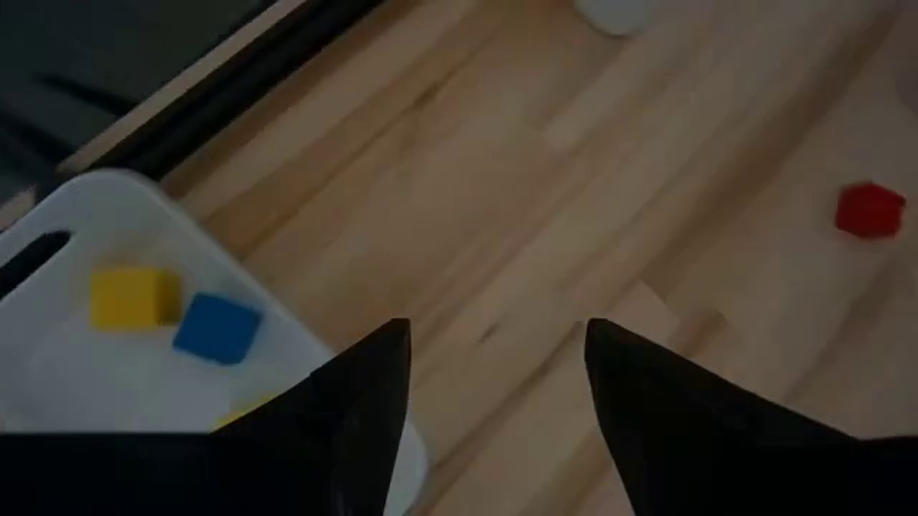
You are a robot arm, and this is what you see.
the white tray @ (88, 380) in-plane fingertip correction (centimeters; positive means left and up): (21.8, -9.3)
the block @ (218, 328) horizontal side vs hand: left
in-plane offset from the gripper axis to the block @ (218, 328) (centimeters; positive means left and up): (14.2, -6.4)
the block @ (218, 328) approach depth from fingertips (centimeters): 12.6
